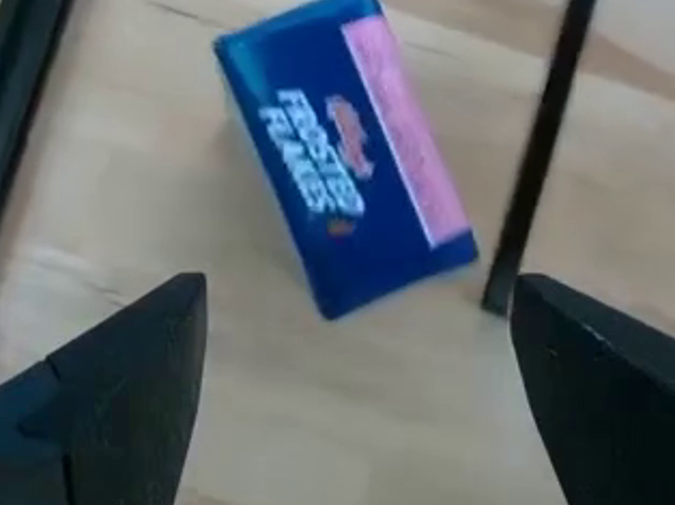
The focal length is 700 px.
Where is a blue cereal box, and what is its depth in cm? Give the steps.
Pixel: (340, 138)
Endpoints: (290, 11), (403, 286)
Apparent span = sqrt((403 - 290)^2 + (286 - 11)^2) = 297 px
Physical span ≈ 6.8 cm
Distance = focal length * physical span / apparent span = 700 * 6.8 / 297 = 16.0 cm
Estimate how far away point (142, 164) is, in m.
0.28
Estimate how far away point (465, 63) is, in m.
0.29
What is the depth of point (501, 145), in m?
0.29
